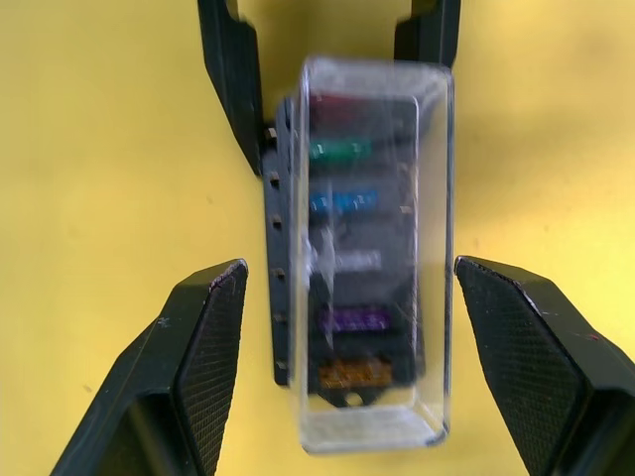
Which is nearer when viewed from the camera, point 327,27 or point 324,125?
point 324,125

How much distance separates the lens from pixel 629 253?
0.127m

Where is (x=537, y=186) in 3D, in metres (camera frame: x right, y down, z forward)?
(0.075, -0.017, 0.130)

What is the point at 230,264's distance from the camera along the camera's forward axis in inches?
4.03

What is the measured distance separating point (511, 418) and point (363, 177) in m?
0.070

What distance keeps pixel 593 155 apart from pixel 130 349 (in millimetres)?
150

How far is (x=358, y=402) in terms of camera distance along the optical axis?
0.115 m

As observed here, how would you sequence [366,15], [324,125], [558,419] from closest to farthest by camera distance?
1. [558,419]
2. [324,125]
3. [366,15]

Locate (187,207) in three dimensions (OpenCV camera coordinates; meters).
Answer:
(-0.045, -0.010, 0.136)

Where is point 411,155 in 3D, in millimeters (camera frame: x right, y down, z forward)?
(28, -24, 116)

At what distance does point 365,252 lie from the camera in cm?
11.4

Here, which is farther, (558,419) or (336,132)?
(336,132)

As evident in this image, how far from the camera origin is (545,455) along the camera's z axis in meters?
0.066

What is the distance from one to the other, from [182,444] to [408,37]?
12.4 centimetres

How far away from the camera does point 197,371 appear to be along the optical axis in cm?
6.6

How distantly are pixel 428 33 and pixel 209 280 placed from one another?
94 mm

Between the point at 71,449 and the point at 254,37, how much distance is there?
0.115 metres

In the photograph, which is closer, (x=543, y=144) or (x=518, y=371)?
(x=518, y=371)

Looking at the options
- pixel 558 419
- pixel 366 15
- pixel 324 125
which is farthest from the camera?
pixel 366 15

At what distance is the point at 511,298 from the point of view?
0.250ft

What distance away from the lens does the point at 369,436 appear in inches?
4.31

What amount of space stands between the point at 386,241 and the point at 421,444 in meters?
0.058

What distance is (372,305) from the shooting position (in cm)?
11.4
